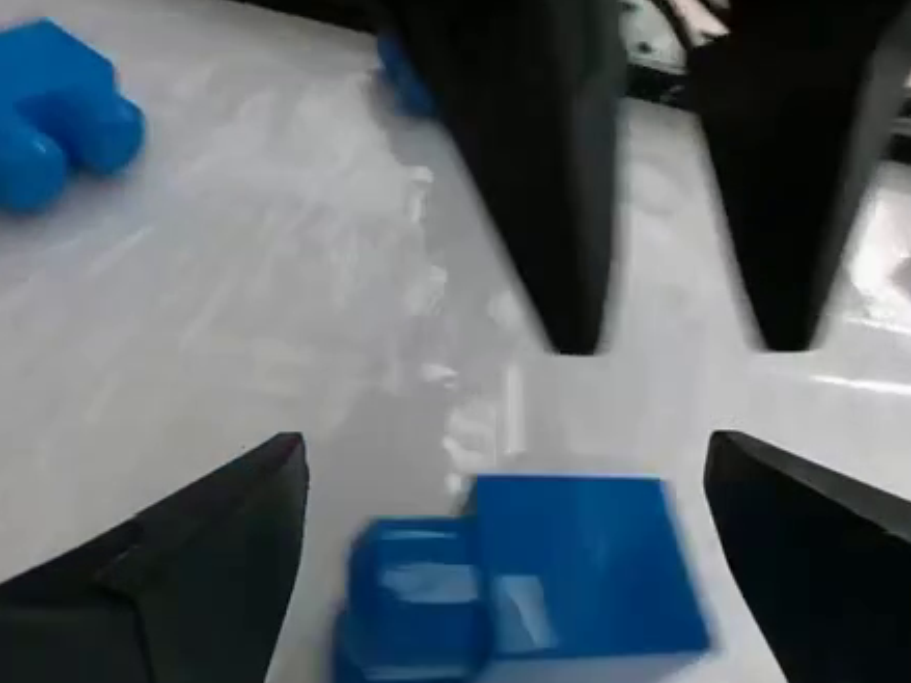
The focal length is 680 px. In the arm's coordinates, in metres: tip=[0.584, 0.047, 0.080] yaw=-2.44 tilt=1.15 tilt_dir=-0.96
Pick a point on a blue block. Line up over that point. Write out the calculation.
Blue block: pixel (3, 108)
Going straight down, the gripper lands at: (422, 644)
Error right in the image ≈ -0.143 m
Error up in the image ≈ 0.138 m
Image right, in the arm's axes = (cos(yaw), sin(yaw)) = (cos(-2.44), sin(-2.44)) = (-0.764, -0.645)
Image up, in the arm's axes = (-sin(yaw), cos(yaw)) = (0.645, -0.764)
Move = error right * image right + error up * image up = -0.143 * (-0.764, -0.645) + 0.138 * (0.645, -0.764) = (0.198, -0.013) m
New position = tip + move = (0.584, 0.047) + (0.198, -0.013) = (0.782, 0.034) m
Length of the move = sqrt(0.198^2 + (-0.013)^2) = 0.198 m
Already lined up (within 0.02 m)? 0.198 >= 0.02, so no
